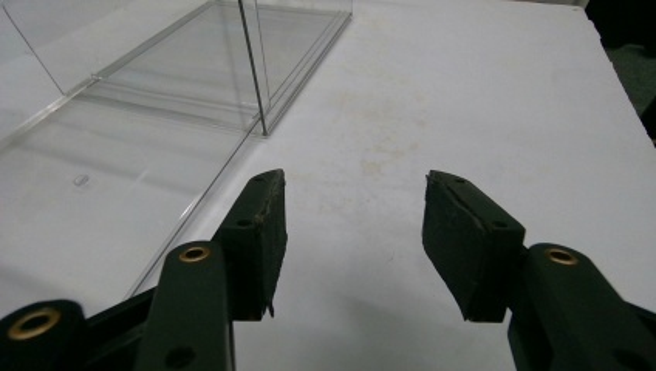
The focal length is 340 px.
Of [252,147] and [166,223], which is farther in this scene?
[252,147]

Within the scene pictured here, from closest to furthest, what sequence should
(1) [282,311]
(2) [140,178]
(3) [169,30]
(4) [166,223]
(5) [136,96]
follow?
1. (1) [282,311]
2. (4) [166,223]
3. (2) [140,178]
4. (5) [136,96]
5. (3) [169,30]

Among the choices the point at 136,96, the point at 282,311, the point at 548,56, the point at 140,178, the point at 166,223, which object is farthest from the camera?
the point at 548,56

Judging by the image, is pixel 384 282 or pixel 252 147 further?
pixel 252 147

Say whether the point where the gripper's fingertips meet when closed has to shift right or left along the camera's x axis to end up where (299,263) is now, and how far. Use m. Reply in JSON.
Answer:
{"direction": "left", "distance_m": 0.021}

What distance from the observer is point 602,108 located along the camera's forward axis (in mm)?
218

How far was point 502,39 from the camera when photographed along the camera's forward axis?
0.943ft

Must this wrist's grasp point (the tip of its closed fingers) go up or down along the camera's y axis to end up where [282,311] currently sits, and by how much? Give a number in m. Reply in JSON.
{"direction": "down", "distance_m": 0.041}

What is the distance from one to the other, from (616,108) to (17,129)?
0.387 metres

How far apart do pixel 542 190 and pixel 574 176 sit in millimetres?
24

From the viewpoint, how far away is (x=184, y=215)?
0.164m

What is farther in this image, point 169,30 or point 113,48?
point 169,30

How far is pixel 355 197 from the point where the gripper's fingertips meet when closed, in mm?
59

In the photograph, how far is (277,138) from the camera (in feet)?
0.663

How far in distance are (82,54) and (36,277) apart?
0.167m

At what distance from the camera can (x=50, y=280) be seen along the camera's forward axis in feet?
0.464

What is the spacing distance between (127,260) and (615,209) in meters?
0.230

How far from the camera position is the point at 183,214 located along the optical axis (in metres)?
0.165

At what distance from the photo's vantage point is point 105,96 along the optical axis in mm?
236

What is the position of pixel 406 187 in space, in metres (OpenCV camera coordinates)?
(0.041, 0.001, 0.174)

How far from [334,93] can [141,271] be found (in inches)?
6.31

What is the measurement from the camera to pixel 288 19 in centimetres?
31.8

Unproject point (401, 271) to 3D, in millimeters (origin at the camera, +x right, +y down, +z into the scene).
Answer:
(32, 36, 142)

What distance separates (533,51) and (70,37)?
0.344 m

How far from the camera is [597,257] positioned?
14.6 cm

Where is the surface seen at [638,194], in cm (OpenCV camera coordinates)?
(15.8, 0.4, 16.9)

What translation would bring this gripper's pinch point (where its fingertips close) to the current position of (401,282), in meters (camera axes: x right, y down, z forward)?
(0.022, 0.031, 0.027)
